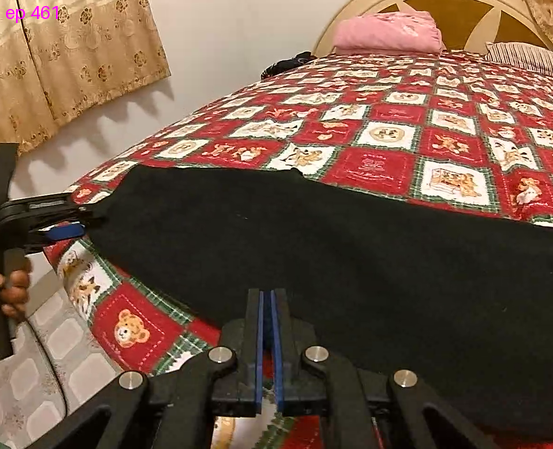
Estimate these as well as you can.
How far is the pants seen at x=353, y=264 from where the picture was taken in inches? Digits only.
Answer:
7.2
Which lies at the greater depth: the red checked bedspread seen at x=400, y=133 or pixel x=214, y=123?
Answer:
pixel x=214, y=123
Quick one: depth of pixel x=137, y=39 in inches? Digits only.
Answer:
45.2
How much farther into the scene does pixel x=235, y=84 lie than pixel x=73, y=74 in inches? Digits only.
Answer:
38.1
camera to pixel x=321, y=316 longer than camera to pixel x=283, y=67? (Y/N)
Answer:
N.
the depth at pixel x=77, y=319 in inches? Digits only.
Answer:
39.1
